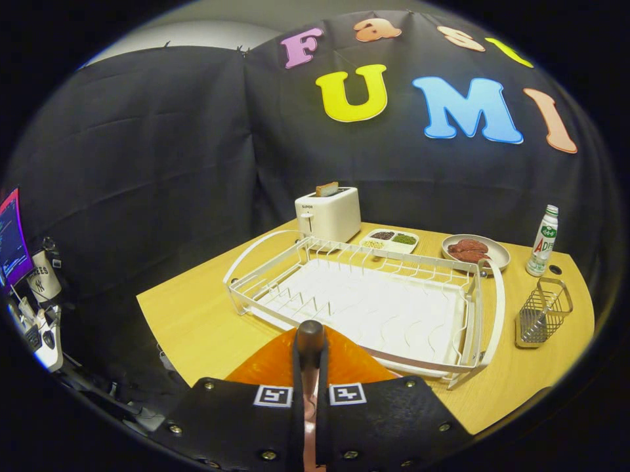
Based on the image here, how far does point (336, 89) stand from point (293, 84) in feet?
0.808

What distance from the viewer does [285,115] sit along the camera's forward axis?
0.872 m

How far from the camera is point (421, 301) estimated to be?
335 millimetres

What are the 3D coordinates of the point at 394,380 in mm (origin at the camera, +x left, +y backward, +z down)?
(-33, -64, 67)

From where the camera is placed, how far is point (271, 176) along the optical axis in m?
1.045

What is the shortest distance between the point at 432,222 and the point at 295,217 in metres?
0.624

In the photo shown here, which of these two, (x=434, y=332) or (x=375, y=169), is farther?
(x=375, y=169)

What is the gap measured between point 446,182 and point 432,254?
12.15 inches

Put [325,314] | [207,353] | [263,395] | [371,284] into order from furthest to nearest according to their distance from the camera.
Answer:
[371,284] > [325,314] > [207,353] > [263,395]

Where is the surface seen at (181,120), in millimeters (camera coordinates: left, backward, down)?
(613, -714, -628)

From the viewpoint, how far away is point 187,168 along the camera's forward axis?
80.6 centimetres

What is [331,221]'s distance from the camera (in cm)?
56.5

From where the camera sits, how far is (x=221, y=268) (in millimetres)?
544

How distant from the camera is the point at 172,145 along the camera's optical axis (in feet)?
2.372

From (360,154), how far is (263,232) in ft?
2.321

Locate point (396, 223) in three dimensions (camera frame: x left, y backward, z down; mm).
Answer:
(-305, -764, -57)

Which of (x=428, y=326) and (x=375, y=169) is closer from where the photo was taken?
(x=428, y=326)

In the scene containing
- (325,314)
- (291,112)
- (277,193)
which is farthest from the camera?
(277,193)

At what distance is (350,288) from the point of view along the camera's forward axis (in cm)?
40.3

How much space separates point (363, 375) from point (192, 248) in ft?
3.276

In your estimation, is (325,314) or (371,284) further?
(371,284)

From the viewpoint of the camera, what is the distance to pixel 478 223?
579 mm

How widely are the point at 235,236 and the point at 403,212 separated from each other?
0.796 meters
